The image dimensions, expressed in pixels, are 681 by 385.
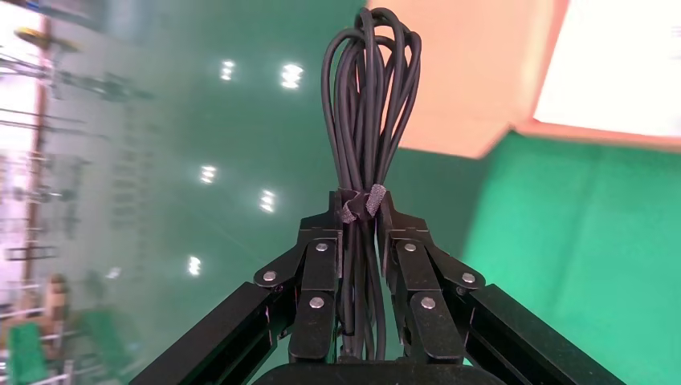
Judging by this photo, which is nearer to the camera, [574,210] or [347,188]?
[347,188]

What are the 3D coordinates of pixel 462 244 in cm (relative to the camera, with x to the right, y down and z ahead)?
(16.2, 6.3, 46.5)

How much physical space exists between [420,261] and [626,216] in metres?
0.366

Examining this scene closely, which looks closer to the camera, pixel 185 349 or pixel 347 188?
pixel 185 349

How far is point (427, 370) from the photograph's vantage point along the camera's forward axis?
2.73 inches

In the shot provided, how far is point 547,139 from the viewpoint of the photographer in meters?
0.402

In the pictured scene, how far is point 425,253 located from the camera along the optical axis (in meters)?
0.119

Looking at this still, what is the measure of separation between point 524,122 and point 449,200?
0.135 metres

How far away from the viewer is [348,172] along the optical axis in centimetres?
15.9

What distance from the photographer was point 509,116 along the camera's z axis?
1.366 ft

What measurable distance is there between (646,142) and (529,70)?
0.141 meters

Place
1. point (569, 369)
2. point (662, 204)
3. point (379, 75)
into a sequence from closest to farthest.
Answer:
point (569, 369)
point (379, 75)
point (662, 204)

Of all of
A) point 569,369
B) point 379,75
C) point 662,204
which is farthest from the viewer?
point 662,204

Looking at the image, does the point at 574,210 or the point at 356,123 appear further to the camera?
the point at 574,210

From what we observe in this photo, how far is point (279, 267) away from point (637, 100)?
41.4 centimetres

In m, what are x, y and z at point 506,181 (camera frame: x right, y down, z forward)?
(0.204, -0.019, 0.431)

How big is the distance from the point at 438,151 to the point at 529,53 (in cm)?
15.5

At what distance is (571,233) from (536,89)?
0.555ft

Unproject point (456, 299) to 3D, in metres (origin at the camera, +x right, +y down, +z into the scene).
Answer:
(0.036, 0.032, 0.108)

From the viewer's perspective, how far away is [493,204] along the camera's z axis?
1.443 ft

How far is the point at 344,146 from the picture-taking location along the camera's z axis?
0.157 metres

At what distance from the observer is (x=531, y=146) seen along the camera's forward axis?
0.414 m

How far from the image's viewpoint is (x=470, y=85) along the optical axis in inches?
17.36
